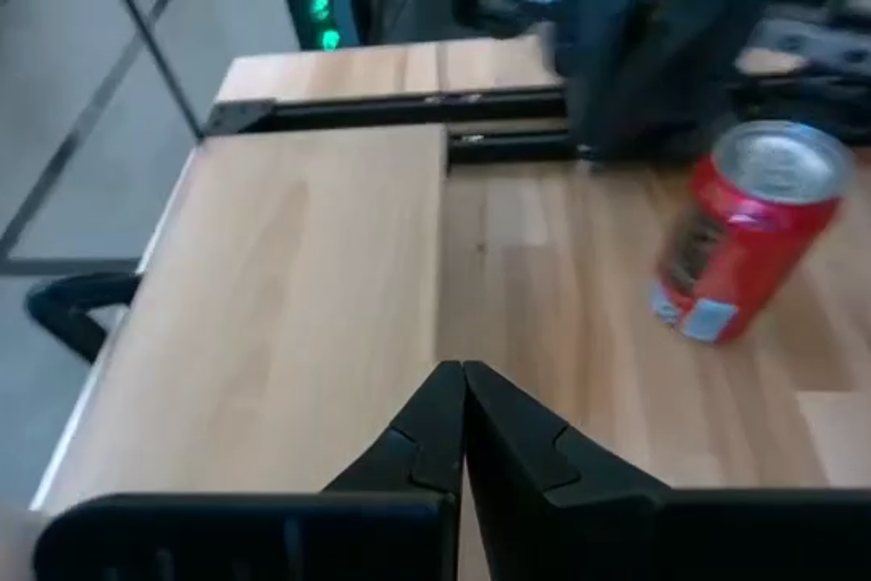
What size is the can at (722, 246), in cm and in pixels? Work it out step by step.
True size ≈ 12.6 cm
Endpoints: (665, 321), (814, 128)
Size in the image = √((814 - 665)² + (321 - 128)²) = 244 px
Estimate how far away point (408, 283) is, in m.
0.32
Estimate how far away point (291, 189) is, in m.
0.38
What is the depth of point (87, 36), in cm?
252.8
